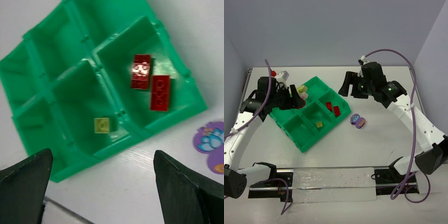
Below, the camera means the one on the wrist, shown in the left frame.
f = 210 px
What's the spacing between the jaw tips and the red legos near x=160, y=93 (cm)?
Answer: Distance is 26 cm.
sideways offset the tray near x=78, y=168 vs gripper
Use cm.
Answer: That's 6 cm to the left.
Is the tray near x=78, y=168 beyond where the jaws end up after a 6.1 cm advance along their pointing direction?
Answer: yes
